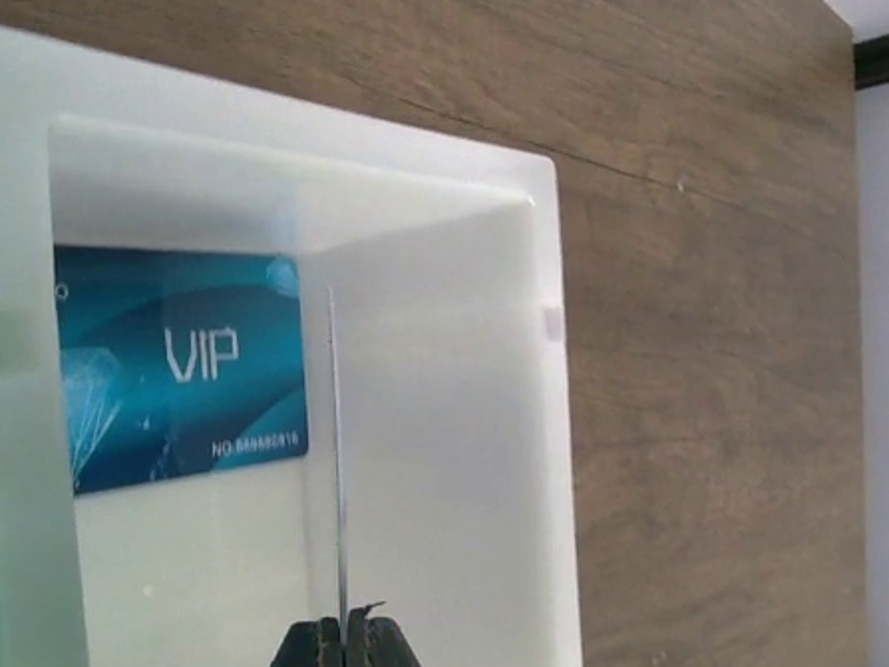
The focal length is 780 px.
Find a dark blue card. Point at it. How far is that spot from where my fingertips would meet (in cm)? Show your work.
Where the fingertips would meet: at (345, 665), depth: about 9.5 cm
Dark blue card: at (183, 369), depth: about 18.4 cm
Forward = object depth - fingertip depth = 18.4 - 9.5 = 8.9 cm
Right of the fingertips: about -3.8 cm
Down from the fingertips: about -3.7 cm
Straight-line distance = sqrt(forward^2 + right^2 + down^2) = sqrt(8.9^2 + (-3.8)^2 + (-3.7)^2) = 10.4 cm
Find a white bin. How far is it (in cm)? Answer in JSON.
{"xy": [74, 146], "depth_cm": 10.2}
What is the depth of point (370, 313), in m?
0.192
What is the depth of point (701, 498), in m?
0.392
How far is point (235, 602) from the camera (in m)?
0.200
